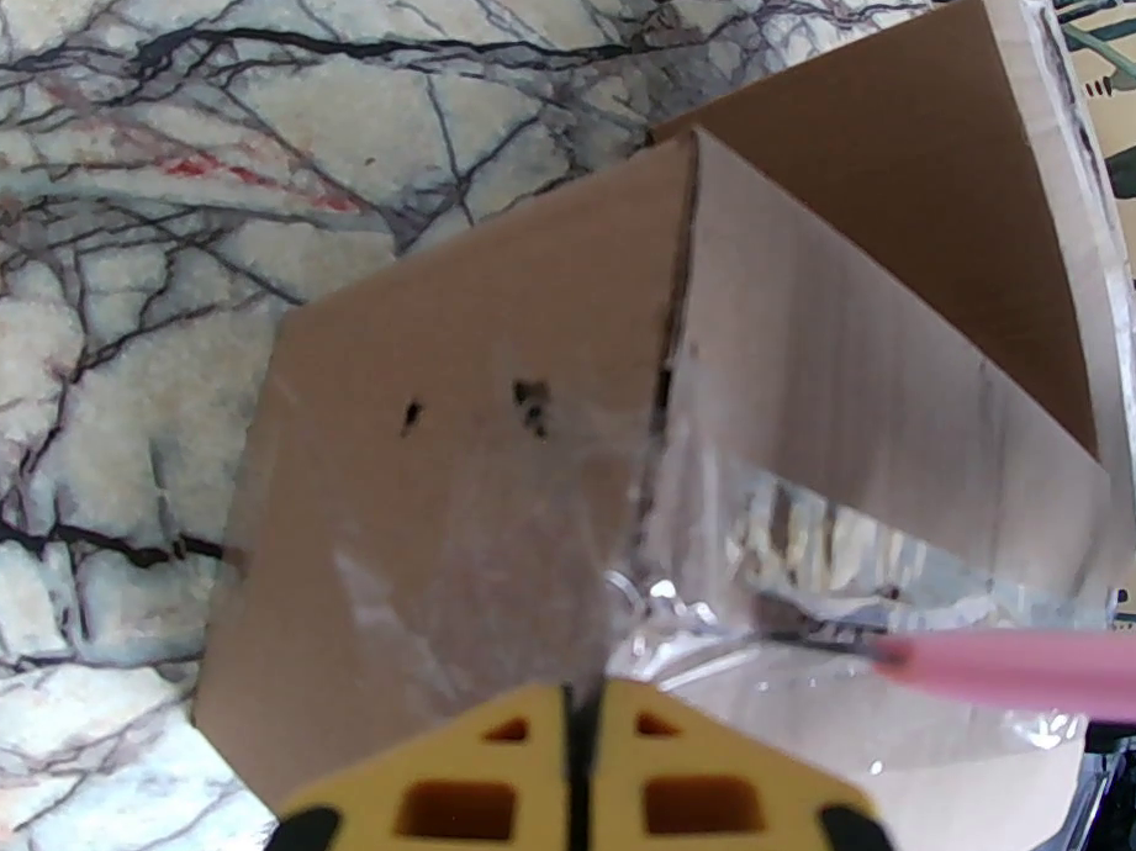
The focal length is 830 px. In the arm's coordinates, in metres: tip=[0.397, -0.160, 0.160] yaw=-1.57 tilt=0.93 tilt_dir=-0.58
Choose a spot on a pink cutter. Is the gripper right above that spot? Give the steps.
Pink cutter: pixel (1094, 675)
Going straight down, the gripper lands at: (273, 604)
Offset right in the image ≈ 0.035 m
Offset up in the image ≈ -0.002 m
Image right, in the arm's axes = (cos(yaw), sin(yaw)) = (cos(-1.57), sin(-1.57)) = (0.001, -1.000)
Image up, in the arm's axes = (-sin(yaw), cos(yaw)) = (1.000, 0.001)
Move = offset right × image right + offset up × image up = 0.035 × (0.001, -1.000) + (-0.002) × (1.000, 0.001) = (-0.002, -0.035) m
Target = tip + move = (0.397, -0.160) + (-0.002, -0.035) = (0.395, -0.195) m
Length of the move = √((-0.002)² + (-0.035)²) = 0.035 m
Lined up (within 0.02 m)? 0.035 ≥ 0.02, so no
